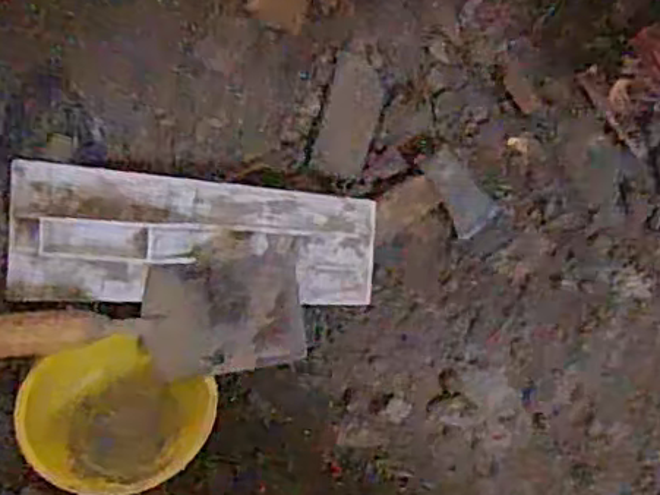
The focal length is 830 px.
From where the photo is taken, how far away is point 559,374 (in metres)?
0.764

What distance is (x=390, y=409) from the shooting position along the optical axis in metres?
0.740

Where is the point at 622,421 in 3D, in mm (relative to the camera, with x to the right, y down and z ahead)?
(271, 161, 765)

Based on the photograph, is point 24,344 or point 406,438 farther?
point 406,438

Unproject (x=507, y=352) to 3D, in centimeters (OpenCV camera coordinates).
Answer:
(16.2, 9.6, 75.6)

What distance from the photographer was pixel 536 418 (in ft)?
2.507

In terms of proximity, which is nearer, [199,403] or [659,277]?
[199,403]

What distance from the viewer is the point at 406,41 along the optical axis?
2.341ft

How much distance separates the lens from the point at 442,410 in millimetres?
753

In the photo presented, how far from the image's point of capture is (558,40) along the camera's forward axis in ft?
2.401

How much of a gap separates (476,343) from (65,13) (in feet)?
1.481

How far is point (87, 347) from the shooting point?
66.4 cm

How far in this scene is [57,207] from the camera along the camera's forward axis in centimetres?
68.2

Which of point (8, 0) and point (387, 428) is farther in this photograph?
point (387, 428)

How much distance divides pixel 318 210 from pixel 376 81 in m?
0.127

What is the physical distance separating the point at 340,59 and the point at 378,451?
34.5cm

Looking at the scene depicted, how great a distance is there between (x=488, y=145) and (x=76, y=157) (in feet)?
1.156

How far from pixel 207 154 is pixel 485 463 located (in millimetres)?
376

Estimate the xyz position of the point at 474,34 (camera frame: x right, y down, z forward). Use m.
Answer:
(0.127, -0.187, 0.727)

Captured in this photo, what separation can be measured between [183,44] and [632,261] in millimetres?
446

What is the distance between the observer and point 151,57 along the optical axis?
27.53 inches
